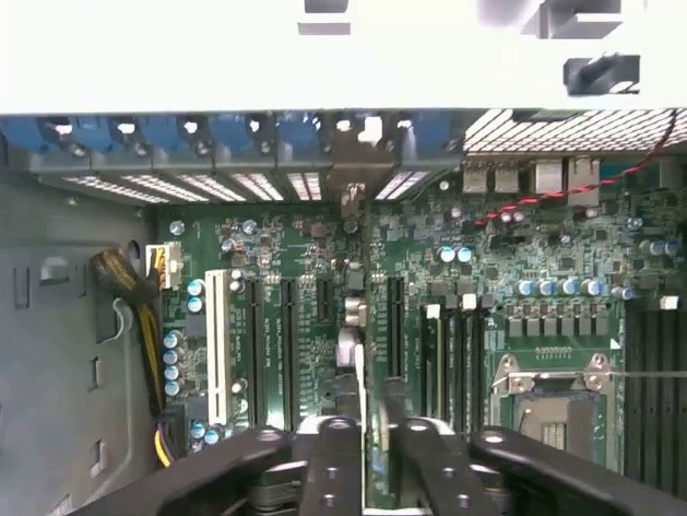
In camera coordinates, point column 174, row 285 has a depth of 23.8 cm.
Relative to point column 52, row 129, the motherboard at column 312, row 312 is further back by 11.7 cm.
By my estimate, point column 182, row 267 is 24.7 cm from the camera.
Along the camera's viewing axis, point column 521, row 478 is 9.4 cm out.
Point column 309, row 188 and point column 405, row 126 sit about 6.4 cm from each other.
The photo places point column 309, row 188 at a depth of 19.5 cm.
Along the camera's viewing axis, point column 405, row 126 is 14.3 cm out.
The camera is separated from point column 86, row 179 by 15.7 cm.
